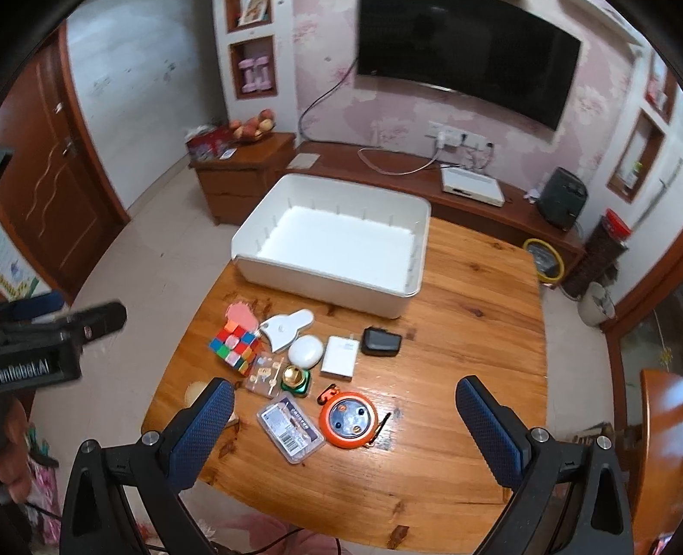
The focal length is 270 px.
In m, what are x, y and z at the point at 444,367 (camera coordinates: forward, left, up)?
(0.372, -0.159, -0.136)

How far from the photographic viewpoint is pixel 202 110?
2.02 metres

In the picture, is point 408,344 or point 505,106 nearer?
point 408,344

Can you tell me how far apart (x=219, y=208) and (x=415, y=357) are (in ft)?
4.69

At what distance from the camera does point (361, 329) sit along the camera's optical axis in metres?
0.41

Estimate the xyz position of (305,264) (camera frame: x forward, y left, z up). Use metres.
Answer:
(0.486, 0.067, 0.025)

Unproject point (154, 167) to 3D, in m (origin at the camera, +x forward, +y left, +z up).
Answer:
(1.780, 1.638, 1.010)

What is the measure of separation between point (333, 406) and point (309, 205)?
1.398ft

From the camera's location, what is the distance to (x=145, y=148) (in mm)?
1604

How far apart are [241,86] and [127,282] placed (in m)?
1.35

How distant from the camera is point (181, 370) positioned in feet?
1.17

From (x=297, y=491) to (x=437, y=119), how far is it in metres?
1.53

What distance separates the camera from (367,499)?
0.26 meters

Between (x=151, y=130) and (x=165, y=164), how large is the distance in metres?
0.38

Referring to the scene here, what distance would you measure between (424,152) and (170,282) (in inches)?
62.45

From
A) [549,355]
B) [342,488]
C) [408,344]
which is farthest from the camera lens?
[549,355]

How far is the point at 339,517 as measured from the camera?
0.24 m

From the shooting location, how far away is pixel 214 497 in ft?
2.16

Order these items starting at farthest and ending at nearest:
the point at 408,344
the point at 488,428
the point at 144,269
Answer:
the point at 144,269
the point at 408,344
the point at 488,428

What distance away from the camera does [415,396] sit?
34.6 centimetres

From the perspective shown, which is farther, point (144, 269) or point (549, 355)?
point (144, 269)

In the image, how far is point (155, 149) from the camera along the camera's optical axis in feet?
5.61

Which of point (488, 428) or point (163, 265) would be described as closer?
point (488, 428)
